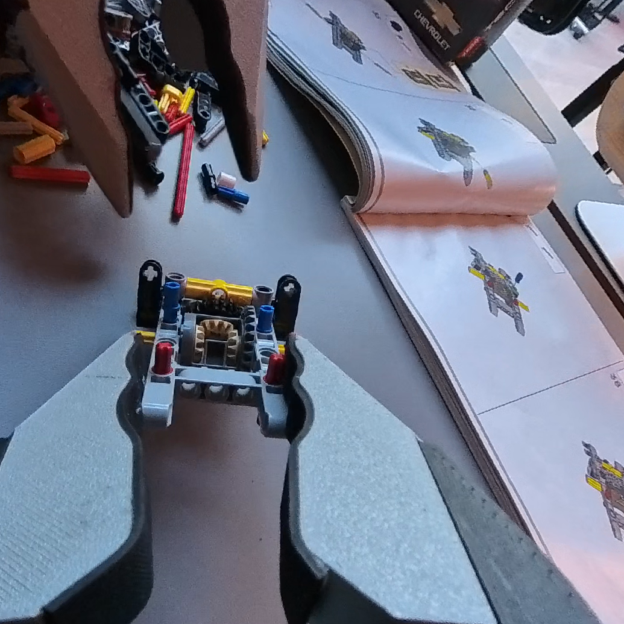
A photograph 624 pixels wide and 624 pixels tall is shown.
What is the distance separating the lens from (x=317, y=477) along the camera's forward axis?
0.083 metres

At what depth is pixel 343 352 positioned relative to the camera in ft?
0.775

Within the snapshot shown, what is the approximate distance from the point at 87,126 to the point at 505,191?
28.7cm

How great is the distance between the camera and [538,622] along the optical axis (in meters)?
0.064

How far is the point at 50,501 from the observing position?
0.068 meters

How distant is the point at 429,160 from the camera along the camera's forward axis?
1.056 ft

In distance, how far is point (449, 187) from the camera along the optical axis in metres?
0.326

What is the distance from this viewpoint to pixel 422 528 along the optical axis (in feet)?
0.251

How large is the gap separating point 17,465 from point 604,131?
1.490 ft

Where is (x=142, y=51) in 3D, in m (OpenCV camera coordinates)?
(-0.087, -0.125, 0.250)

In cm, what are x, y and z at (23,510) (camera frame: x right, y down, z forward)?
(-4.6, 3.2, 6.6)

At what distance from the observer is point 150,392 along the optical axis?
0.119 m

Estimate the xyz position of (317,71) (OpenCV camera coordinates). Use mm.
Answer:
(-3, -145, 338)

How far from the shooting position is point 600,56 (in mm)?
4032

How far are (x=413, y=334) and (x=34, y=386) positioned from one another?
0.190 meters
